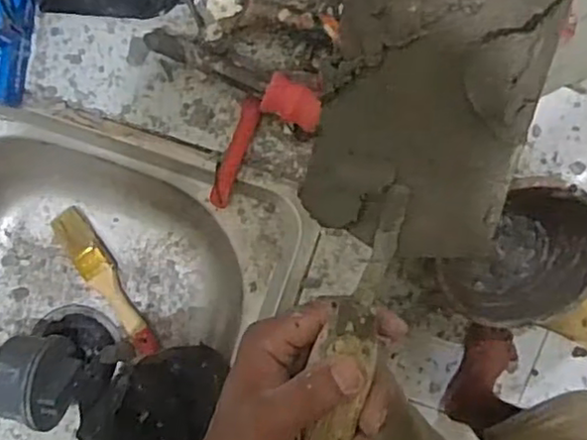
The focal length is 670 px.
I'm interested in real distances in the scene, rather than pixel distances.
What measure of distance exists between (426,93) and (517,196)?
1109 mm

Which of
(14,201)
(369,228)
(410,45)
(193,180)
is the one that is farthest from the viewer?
(14,201)

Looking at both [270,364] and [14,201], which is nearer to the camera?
[270,364]

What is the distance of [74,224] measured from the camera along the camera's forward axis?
2.209 feet

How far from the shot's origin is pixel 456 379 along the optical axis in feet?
4.631

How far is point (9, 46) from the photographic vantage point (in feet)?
1.743

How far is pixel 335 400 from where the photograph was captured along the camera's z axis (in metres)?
0.318

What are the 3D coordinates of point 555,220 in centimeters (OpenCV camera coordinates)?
(49.4, 0.5, 134.7)

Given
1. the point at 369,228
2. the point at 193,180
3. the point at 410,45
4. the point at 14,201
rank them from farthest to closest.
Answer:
the point at 14,201 → the point at 193,180 → the point at 369,228 → the point at 410,45

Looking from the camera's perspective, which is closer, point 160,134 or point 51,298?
point 160,134

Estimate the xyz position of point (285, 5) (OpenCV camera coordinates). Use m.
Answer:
(-0.009, -0.169, 0.546)

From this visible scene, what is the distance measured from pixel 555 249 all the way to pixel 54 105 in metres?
1.056

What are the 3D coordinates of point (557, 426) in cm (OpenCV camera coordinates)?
(31.7, 25.3, 83.5)

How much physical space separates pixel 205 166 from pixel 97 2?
161 millimetres

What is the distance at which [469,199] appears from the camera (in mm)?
339

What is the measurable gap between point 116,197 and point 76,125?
13.2 cm

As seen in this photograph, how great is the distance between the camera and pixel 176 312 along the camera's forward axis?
2.289ft

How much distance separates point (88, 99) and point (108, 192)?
0.461 feet

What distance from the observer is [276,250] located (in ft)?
1.892

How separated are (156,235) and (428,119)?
421 mm

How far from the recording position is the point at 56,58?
1.867ft

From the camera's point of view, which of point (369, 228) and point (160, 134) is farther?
point (160, 134)

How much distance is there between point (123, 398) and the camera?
0.557 meters
